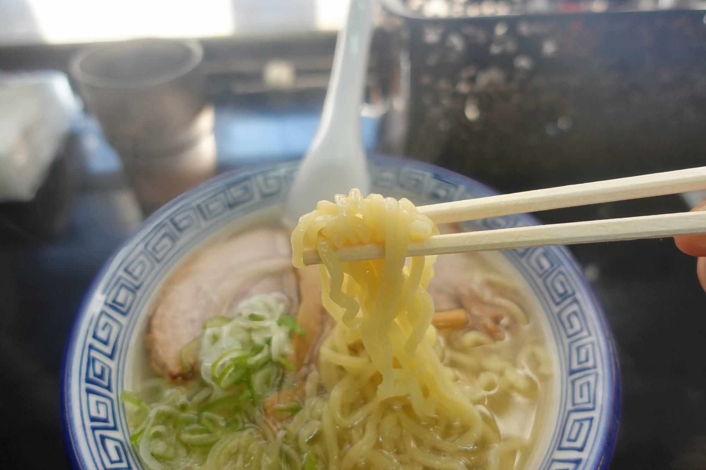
[INFO] the sliced chashu pork at (217, 289) depth (from camera): 23 centimeters.
[INFO] camera depth of the point at (633, 270): 25 centimeters.
[INFO] the point at (340, 343) distance from viewpoint: 21 centimeters.
